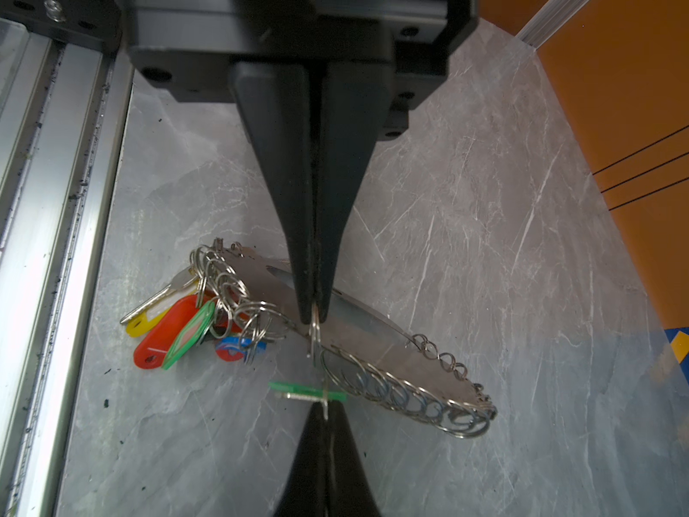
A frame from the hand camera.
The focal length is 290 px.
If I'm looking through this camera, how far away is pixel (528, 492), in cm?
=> About 25.6 centimeters
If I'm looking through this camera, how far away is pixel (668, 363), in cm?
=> About 44.3 centimeters
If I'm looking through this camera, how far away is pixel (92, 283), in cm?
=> About 16.1 centimeters
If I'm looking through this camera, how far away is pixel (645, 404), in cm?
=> About 38.1 centimeters
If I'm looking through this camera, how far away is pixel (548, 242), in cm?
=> About 40.5 centimeters
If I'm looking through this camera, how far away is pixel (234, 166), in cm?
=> About 22.4 centimeters
